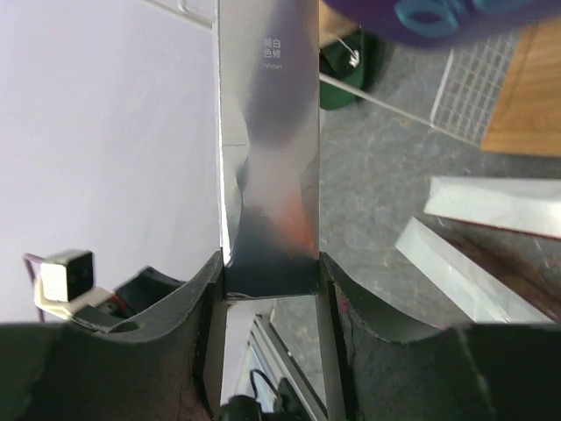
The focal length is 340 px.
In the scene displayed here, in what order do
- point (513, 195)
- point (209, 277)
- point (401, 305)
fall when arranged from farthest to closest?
point (401, 305) → point (513, 195) → point (209, 277)

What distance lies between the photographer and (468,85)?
376 millimetres

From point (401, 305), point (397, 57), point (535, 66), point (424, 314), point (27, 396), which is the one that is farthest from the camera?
point (397, 57)

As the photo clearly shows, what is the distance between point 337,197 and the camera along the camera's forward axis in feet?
1.977

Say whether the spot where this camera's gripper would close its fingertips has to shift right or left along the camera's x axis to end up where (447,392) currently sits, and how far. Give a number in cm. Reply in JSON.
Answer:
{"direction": "right", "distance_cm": 2.1}

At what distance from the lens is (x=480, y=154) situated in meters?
0.357

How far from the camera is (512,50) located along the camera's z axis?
33.6 centimetres

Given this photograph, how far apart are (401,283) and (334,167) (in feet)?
0.899

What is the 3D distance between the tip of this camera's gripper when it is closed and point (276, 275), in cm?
2.3

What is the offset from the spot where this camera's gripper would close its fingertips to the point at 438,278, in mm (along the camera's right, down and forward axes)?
(144, 39, 153)

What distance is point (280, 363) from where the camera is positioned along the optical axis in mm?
673

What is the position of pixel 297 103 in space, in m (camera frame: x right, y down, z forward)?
(0.007, -0.039, 0.122)

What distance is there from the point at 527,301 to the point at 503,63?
0.245 m

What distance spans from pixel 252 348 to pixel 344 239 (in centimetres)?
42.0

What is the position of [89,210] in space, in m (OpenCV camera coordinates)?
(-0.370, -0.003, 0.666)

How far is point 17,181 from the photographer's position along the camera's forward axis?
61.7 centimetres

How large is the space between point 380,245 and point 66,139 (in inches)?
23.08

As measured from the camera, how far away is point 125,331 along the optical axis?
0.214 ft

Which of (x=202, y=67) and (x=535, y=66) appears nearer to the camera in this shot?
(x=535, y=66)

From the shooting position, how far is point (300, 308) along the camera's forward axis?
646 millimetres

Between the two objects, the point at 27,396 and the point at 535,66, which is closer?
the point at 27,396

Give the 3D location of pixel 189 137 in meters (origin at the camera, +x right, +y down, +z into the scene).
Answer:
(-0.183, -0.152, 0.703)

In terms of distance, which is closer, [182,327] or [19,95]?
[182,327]

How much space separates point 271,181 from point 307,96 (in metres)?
0.033

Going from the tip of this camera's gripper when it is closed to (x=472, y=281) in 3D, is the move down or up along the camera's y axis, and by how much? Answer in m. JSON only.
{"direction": "down", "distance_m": 0.036}

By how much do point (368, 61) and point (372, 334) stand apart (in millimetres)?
617

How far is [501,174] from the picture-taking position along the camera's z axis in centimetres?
33.1
